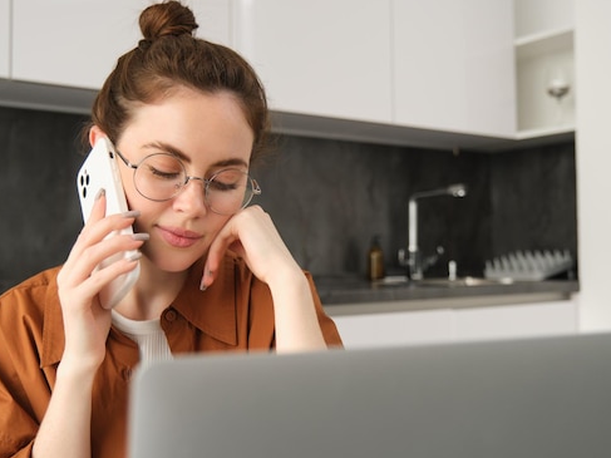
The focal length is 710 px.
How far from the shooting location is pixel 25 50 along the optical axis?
187cm

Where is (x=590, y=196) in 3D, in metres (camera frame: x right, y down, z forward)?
(1.07, -0.12, 2.68)

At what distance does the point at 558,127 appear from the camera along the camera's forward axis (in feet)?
9.39

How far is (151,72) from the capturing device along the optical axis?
108 cm

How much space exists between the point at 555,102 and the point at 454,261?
2.69 ft

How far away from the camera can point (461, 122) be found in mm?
2786

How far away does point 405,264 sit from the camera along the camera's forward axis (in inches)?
119

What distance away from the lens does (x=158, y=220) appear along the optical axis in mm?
1020

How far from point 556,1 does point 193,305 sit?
2582 millimetres

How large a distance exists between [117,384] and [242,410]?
0.67 meters

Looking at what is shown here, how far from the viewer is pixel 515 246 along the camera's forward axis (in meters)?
3.28

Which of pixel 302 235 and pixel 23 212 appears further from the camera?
pixel 302 235

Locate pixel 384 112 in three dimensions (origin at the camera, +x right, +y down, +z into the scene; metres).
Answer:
(0.28, -0.42, 2.57)

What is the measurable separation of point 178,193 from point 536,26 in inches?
103

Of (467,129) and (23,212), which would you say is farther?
(467,129)

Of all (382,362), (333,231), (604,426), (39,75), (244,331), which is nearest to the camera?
(382,362)

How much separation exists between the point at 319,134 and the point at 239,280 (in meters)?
1.73

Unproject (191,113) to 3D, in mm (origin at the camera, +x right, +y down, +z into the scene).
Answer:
(-164, -166, 1021)

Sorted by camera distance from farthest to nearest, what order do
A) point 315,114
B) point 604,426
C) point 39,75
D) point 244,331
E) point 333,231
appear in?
point 333,231 > point 315,114 > point 39,75 > point 244,331 > point 604,426

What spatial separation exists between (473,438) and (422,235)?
2756 millimetres

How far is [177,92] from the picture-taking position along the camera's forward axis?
1.05m

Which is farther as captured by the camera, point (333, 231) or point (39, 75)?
point (333, 231)

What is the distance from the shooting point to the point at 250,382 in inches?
13.9
